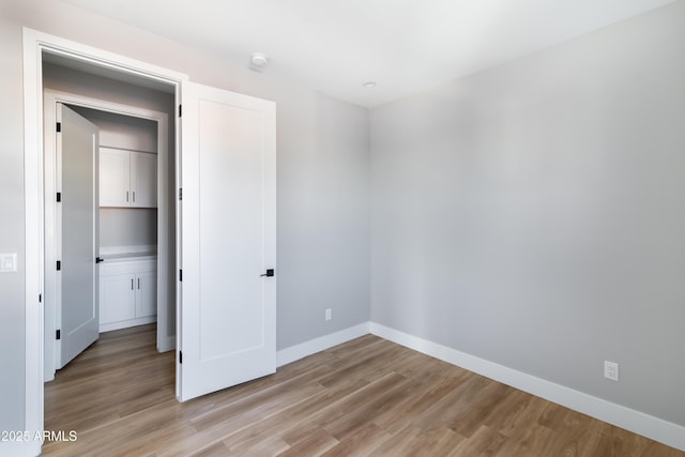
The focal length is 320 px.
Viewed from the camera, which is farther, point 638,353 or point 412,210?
point 412,210

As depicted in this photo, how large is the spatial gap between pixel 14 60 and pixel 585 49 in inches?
144

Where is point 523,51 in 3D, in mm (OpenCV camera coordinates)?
(1450, -1411, 2539)

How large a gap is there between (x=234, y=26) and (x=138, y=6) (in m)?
0.58

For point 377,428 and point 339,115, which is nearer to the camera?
point 377,428

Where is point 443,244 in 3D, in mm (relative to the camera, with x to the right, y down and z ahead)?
(1019, 162, 3201)

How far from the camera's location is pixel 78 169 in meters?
3.19

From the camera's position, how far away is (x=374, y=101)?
367cm

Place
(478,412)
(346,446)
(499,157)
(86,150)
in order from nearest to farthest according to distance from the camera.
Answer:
1. (346,446)
2. (478,412)
3. (499,157)
4. (86,150)

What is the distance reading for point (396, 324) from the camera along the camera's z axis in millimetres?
3660

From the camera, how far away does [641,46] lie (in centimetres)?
209

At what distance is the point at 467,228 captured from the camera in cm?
302

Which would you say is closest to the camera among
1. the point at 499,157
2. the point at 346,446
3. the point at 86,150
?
the point at 346,446

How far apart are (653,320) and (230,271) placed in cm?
302

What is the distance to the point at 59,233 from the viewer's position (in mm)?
2883

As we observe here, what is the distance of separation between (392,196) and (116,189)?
3663 mm

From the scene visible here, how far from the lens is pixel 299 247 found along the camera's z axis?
3.27m

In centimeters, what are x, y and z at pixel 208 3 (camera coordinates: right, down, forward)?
(-85, -142, 200)

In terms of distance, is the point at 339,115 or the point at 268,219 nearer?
the point at 268,219

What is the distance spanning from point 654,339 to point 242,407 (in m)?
2.87

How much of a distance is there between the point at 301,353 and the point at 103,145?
3653 millimetres

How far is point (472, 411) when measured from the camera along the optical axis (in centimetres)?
236

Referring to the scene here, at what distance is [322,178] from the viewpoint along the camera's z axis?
3455 millimetres
